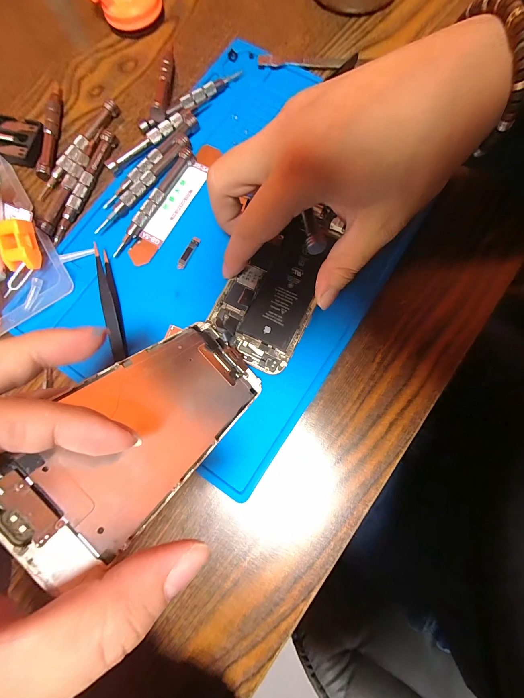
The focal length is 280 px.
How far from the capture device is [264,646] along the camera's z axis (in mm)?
168

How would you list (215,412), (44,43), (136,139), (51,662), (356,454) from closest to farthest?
1. (51,662)
2. (215,412)
3. (356,454)
4. (136,139)
5. (44,43)

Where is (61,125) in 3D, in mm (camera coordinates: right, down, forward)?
(-177, -198, 246)

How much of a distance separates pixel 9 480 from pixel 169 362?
80 millimetres

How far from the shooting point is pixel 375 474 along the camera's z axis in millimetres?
184

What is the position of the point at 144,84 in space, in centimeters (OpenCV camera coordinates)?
(-10.7, -24.2, 25.4)

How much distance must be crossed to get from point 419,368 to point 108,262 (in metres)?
0.245

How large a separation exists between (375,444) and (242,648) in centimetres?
14.8

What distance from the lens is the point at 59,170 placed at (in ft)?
0.753

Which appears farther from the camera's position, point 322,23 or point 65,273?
point 322,23

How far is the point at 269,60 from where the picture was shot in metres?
0.247

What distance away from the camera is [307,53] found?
255 millimetres

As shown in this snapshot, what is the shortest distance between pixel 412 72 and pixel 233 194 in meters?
0.101

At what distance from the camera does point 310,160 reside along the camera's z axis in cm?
13.1

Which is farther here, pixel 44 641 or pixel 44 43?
pixel 44 43

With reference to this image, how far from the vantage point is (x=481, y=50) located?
0.119 m

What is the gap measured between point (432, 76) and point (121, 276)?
214 mm

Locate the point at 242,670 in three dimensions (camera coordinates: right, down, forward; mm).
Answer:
(-12, 192, 166)

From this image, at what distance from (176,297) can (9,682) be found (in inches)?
7.37

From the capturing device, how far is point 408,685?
33.7cm

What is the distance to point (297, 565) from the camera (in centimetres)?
17.6

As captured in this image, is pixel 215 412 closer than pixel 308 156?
No

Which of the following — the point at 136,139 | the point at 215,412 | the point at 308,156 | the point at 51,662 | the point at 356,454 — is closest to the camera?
the point at 51,662
